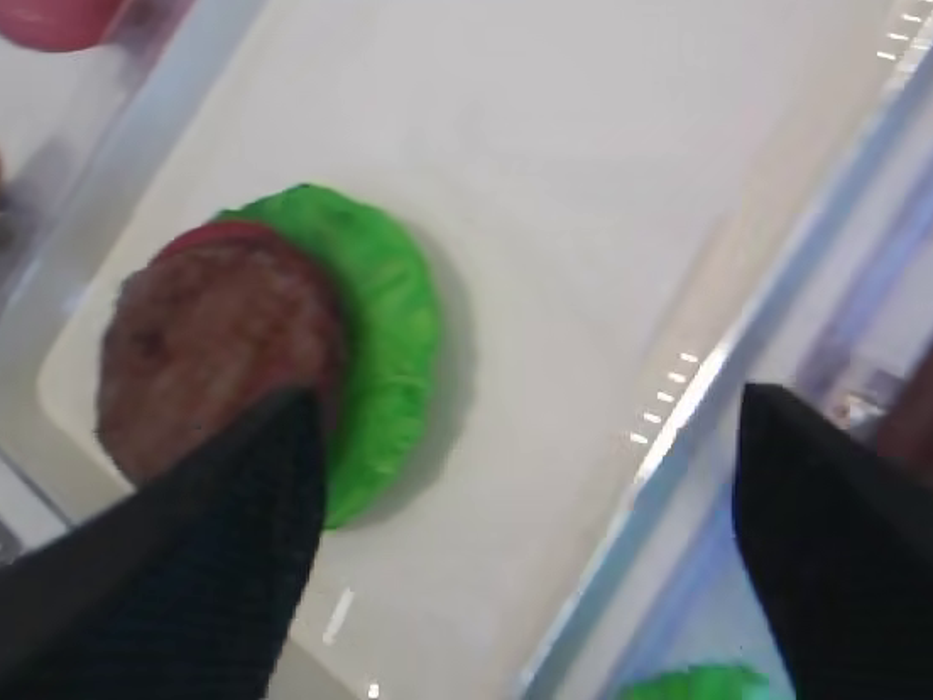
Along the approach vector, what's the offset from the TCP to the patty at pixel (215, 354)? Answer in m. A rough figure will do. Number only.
0.14
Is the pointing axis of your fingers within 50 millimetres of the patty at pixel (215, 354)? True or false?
False
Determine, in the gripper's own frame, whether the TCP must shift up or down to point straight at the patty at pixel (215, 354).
down
